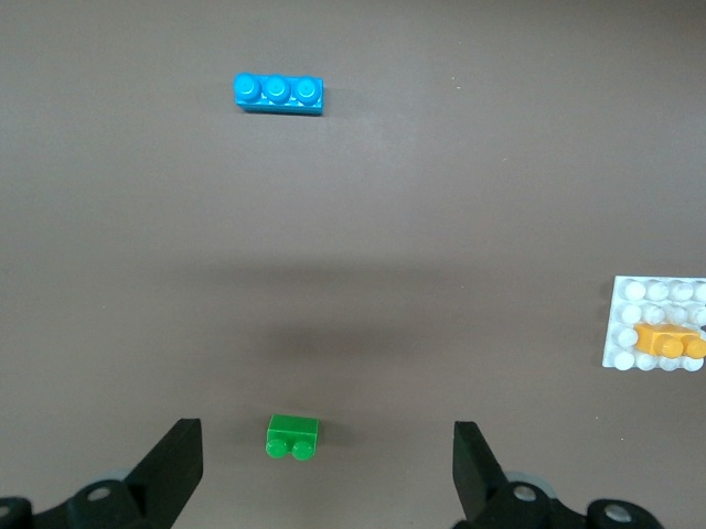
Q1. From the end effector's own viewpoint, up or down to point at the green two-stud brick located at column 290, row 434?
A1. down

Q2. What is the current distance between the fingertips and the blue three-stud brick located at column 280, row 94? Report lengths in m.
A2. 0.391 meters

Q3. What left-right shift would put the TCP in line with the green two-stud brick located at column 290, row 434? Report lengths in m.
A3. left by 0.074 meters

